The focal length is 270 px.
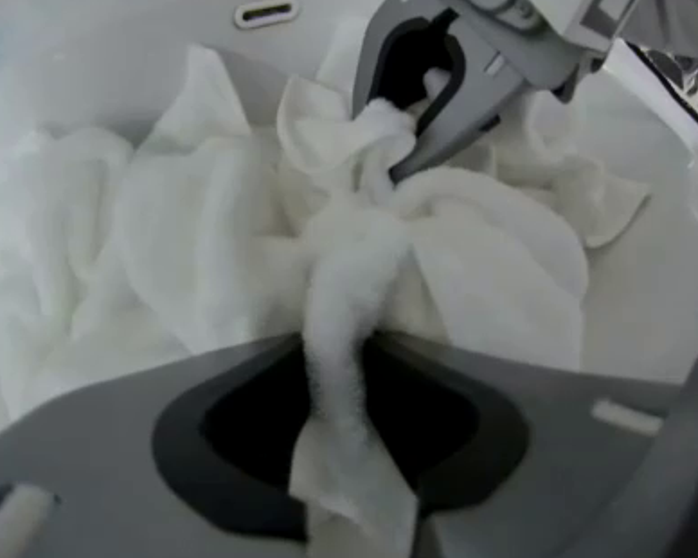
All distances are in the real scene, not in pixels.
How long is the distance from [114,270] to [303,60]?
205mm

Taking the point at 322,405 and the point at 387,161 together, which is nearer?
the point at 322,405

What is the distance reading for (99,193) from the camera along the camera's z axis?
11.0cm

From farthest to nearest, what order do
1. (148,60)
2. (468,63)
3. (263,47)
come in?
1. (263,47)
2. (148,60)
3. (468,63)

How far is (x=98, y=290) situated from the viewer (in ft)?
0.354

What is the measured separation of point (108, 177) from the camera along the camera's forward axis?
0.113 metres

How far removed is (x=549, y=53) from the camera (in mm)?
64

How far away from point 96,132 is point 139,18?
0.274 feet

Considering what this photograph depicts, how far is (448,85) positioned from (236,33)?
155 mm

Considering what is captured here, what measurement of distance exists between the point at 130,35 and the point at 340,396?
236 millimetres

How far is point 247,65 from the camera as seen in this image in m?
0.147

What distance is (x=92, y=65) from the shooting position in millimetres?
88

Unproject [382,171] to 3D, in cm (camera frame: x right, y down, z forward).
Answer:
(1.8, -5.4, 12.9)

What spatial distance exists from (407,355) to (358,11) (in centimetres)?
27.0

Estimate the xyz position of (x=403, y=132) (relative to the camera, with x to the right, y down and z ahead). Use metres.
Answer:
(0.027, -0.068, 0.113)

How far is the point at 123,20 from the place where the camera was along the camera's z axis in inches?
3.33

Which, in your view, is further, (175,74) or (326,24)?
(326,24)

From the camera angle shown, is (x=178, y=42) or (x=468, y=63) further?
(x=178, y=42)

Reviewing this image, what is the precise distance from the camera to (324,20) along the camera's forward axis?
0.507 ft

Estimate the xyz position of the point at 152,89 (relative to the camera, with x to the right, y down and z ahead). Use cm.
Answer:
(-13.3, -11.9, 12.0)

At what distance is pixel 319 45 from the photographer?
0.548ft

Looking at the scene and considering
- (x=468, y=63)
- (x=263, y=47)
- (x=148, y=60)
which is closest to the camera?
(x=468, y=63)

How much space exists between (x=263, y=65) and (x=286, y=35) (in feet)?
0.106
